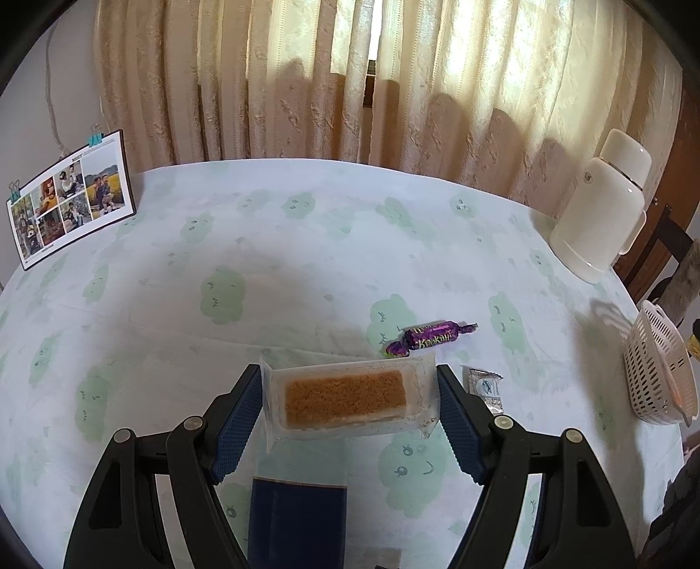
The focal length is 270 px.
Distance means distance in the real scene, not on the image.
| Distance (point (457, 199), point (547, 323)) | 23.2 cm |
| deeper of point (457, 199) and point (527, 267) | Point (457, 199) |
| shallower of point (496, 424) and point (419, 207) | Point (496, 424) |
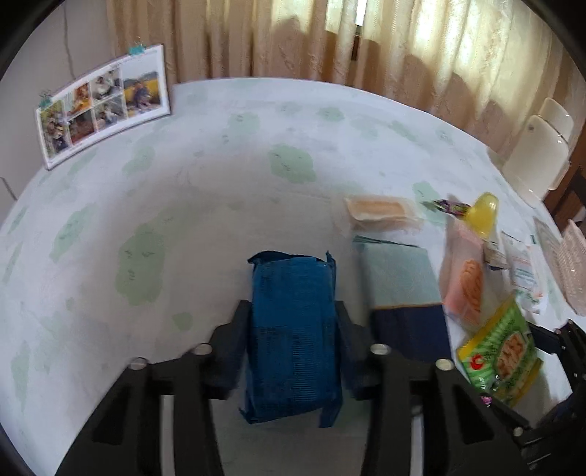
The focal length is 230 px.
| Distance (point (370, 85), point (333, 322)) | 88.8 cm |
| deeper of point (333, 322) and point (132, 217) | Point (132, 217) |
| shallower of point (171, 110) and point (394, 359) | Point (394, 359) |
